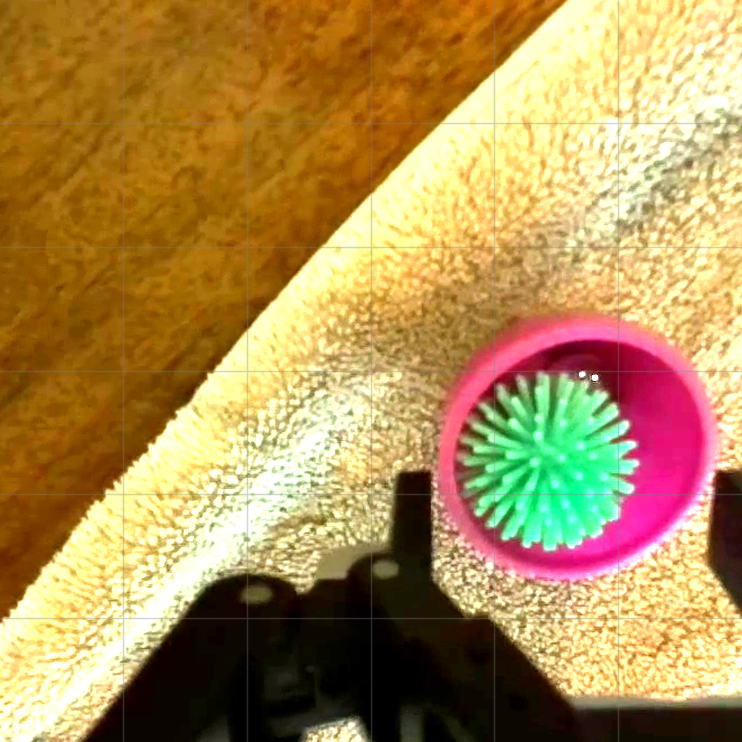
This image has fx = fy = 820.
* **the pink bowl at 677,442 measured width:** 5.9 cm
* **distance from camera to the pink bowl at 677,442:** 17.6 cm
